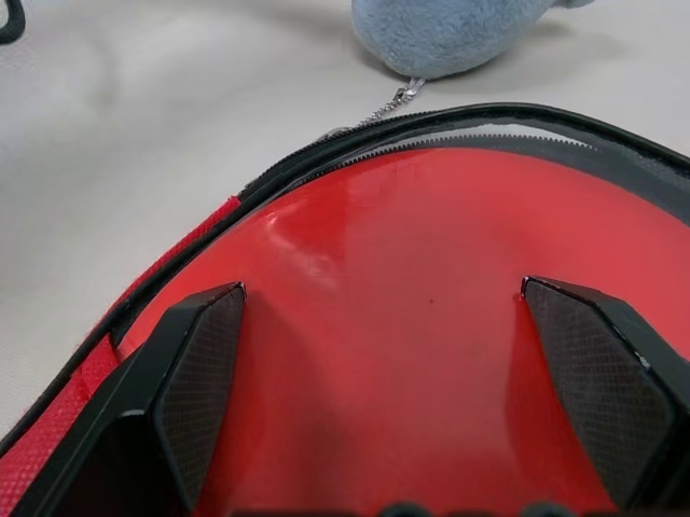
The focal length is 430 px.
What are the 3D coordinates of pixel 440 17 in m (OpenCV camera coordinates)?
(0.039, -0.094, 0.163)

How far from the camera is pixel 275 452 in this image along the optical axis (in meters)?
0.087

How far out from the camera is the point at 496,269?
0.107 meters

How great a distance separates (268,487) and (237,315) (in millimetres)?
37

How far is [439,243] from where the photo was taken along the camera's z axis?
111mm

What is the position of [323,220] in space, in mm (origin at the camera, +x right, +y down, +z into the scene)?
(-4, -11, 116)

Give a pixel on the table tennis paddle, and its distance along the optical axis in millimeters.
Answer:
(431, 355), 96 millimeters

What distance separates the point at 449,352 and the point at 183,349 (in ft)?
0.190

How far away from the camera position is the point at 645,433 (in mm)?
62

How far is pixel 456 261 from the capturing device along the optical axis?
10.9 centimetres

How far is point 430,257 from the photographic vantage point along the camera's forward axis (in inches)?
4.32

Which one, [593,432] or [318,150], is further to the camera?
[318,150]

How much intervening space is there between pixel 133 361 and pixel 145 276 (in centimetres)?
6.4

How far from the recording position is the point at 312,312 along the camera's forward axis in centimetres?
10.4

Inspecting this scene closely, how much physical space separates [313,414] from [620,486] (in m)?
0.056

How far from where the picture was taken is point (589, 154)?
131 millimetres

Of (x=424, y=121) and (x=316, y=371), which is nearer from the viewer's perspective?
(x=316, y=371)
